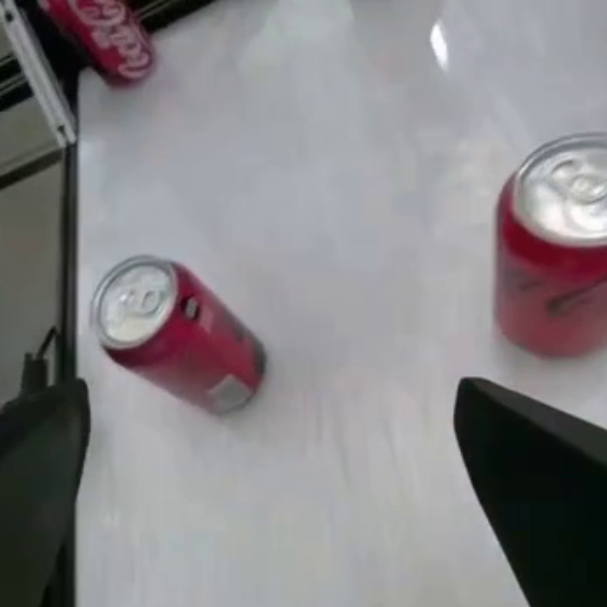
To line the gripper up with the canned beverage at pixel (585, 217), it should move 0.131 m right and 0.014 m up.
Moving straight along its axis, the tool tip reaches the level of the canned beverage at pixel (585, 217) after 0.125 m.
